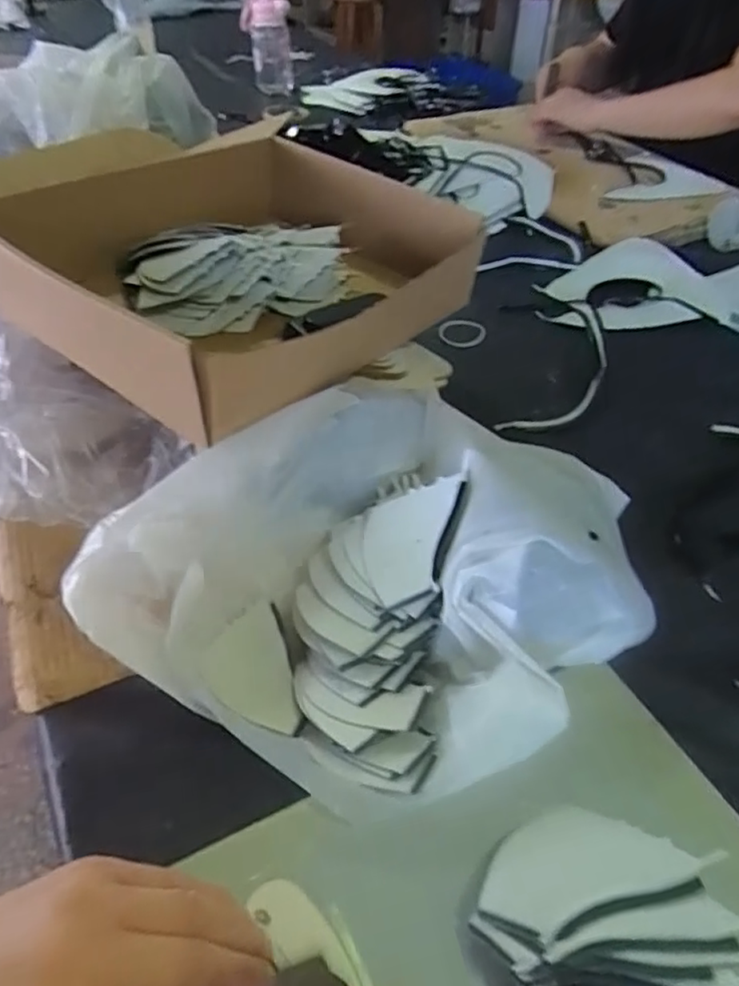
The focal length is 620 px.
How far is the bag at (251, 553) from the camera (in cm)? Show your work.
Opposite edges: (190, 459), (568, 725)
Actual size ≈ 28.5 cm
Apparent size = √((568 - 190)² + (725 - 459)²) = 462 px
Depth = focal length × actual size / apparent size = 620 × 28.5 / 462 = 38.2 cm
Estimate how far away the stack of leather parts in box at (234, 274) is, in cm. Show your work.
Opposite edges: (123, 290), (344, 266)
Actual size ≈ 19.4 cm
Apparent size = √((344 - 123)² + (290 - 266)²) = 222 px
Depth = focal length × actual size / apparent size = 620 × 19.4 / 222 = 54.2 cm
